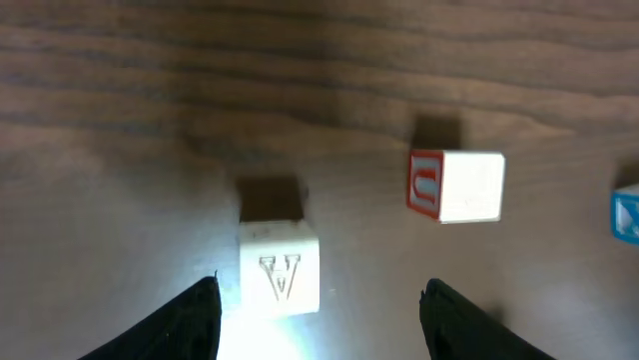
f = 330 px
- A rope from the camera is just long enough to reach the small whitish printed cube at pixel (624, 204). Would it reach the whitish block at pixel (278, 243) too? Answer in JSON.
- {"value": "yes"}
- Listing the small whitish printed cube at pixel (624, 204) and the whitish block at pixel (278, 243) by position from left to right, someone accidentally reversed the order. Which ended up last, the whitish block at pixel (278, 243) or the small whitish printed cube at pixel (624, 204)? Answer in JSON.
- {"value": "the whitish block"}
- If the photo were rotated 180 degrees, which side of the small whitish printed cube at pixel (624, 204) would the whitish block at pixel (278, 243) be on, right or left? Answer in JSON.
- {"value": "right"}
